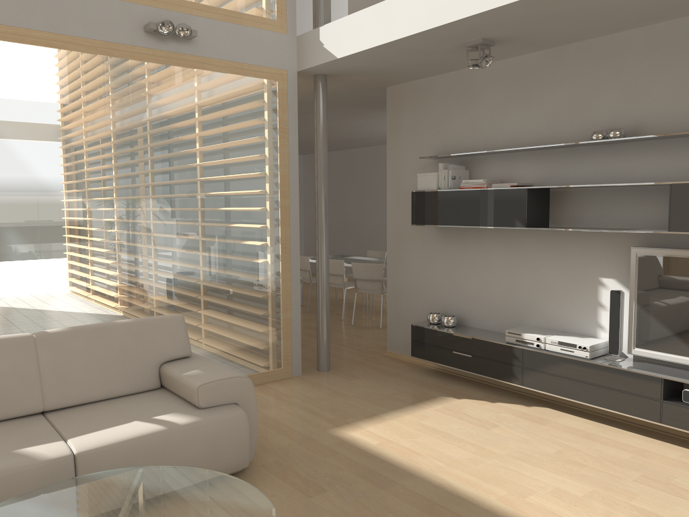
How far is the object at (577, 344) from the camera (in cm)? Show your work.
Edges: (546, 339), (608, 347)
Real size ≈ 45.4 cm
Apparent size = √((608 − 546)² + (347 − 339)²) = 63 px
Focal length ≈ 600 px
Depth = focal length × real size ÷ apparent size = 600 × 45.4 ÷ 63 = 432.4 cm
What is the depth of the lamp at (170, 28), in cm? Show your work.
Edges: (144, 26), (197, 32)
Real size ≈ 39.5 cm
Apparent size = √((197 − 144)² + (32 − 26)²) = 53 px
Depth = focal length × real size ÷ apparent size = 600 × 39.5 ÷ 53 = 447.2 cm
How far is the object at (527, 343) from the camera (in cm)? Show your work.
Edges: (505, 338), (545, 346)
Real size ≈ 31.3 cm
Apparent size = √((545 − 505)² + (346 − 338)²) = 41 px
Depth = focal length × real size ÷ apparent size = 600 × 31.3 ÷ 41 = 458.0 cm
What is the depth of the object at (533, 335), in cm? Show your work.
Edges: (505, 334), (560, 332)
Real size ≈ 42.1 cm
Apparent size = √((560 − 505)² + (334 − 332)²) = 55 px
Depth = focal length × real size ÷ apparent size = 600 × 42.1 ÷ 55 = 459.3 cm
